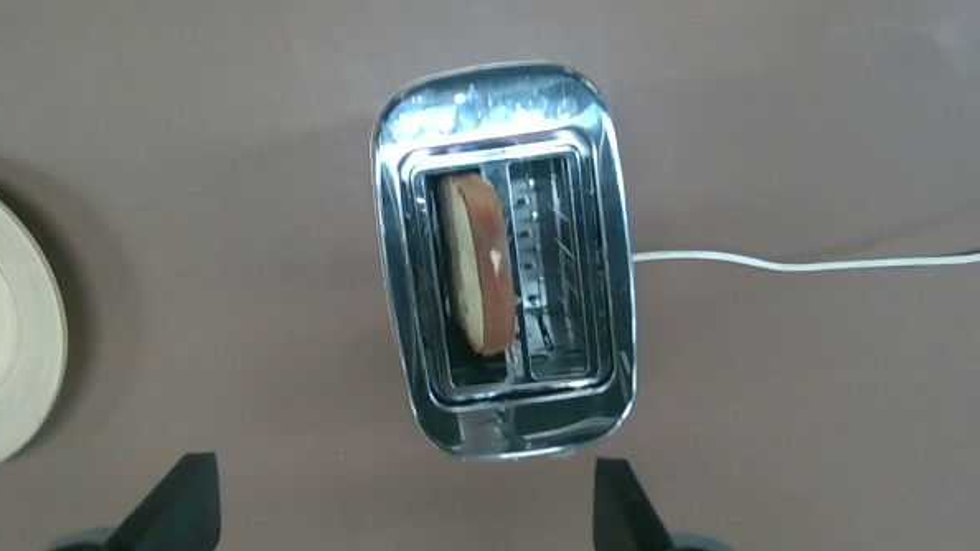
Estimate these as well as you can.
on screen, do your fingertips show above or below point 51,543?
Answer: above
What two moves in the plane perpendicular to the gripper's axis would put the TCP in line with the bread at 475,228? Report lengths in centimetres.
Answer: 2.4 cm to the right, then 4.4 cm up
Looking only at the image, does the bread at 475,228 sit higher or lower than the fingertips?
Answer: higher
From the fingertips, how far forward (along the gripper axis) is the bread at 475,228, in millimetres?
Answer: 195 mm
